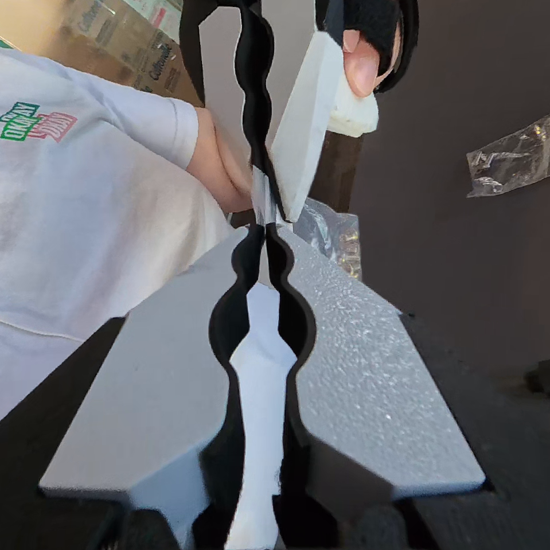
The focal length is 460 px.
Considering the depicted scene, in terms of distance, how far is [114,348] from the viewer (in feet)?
0.287

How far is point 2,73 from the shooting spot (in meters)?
0.336

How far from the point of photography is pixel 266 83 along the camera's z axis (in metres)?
0.166

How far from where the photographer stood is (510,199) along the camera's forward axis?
0.887 feet

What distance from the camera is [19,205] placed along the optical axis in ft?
0.965

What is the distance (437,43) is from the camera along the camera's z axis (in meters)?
0.383

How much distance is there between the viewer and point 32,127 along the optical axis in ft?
1.059

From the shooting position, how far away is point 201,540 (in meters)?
0.272

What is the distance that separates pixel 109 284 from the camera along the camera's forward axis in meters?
0.296
